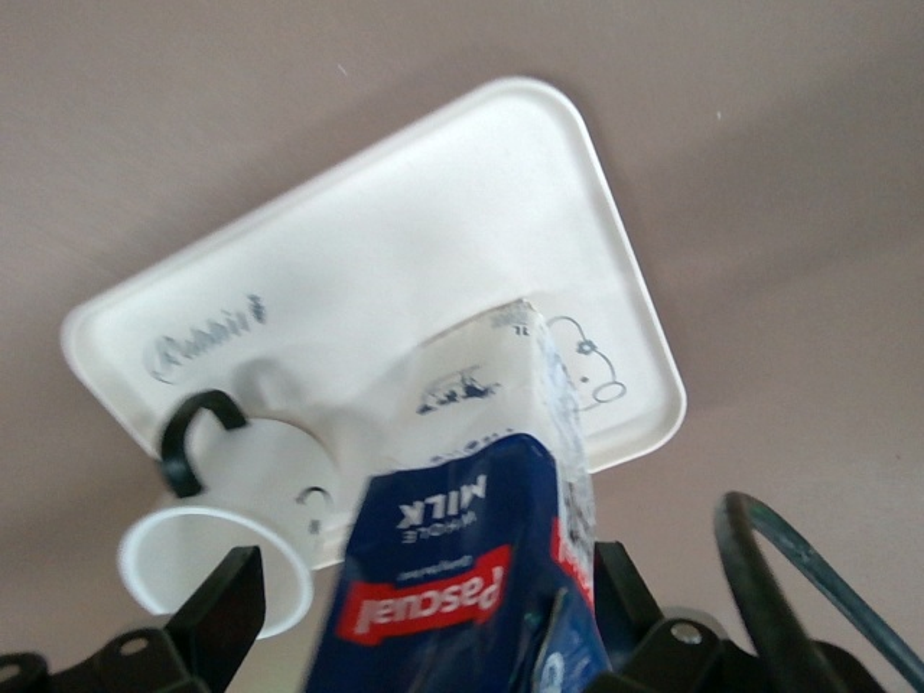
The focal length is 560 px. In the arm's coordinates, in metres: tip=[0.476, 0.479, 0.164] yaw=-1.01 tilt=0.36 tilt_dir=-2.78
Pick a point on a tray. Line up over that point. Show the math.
Tray: pixel (435, 217)
Spot straight below the gripper: (428, 552)
Gap right in the image ≈ -0.012 m
Gap up in the image ≈ 0.061 m
Image right, in the arm's axes = (cos(yaw), sin(yaw)) = (cos(-1.01), sin(-1.01)) = (0.532, -0.847)
Image up, in the arm's axes = (-sin(yaw), cos(yaw)) = (0.847, 0.532)
Move = gap right × image right + gap up × image up = -0.012 × (0.532, -0.847) + 0.061 × (0.847, 0.532) = (0.045, 0.043) m
Target = tip + move = (0.476, 0.479) + (0.045, 0.043) = (0.521, 0.522) m
Length of the move = √(0.045² + 0.043²) = 0.062 m
Lined up already (within 0.02 m)? 0.062 ≥ 0.02, so no
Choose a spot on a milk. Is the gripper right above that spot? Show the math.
Milk: pixel (462, 565)
Spot straight below the gripper: (428, 552)
Gap right in the image ≈ 0.011 m
Gap up in the image ≈ 0.011 m (measured parallel to the ground, though from here the point appears below the landing spot)
Image right, in the arm's axes = (cos(yaw), sin(yaw)) = (cos(-1.01), sin(-1.01)) = (0.532, -0.847)
Image up, in the arm's axes = (-sin(yaw), cos(yaw)) = (0.847, 0.532)
Move = gap right × image right + gap up × image up = 0.011 × (0.532, -0.847) + 0.011 × (0.847, 0.532) = (0.015, -0.003) m
Target = tip + move = (0.476, 0.479) + (0.015, -0.003) = (0.491, 0.476) m
Length of the move = √(0.015² + (-0.003)²) = 0.015 m
Lined up (within 0.02 m)? 0.015 < 0.02, so yes
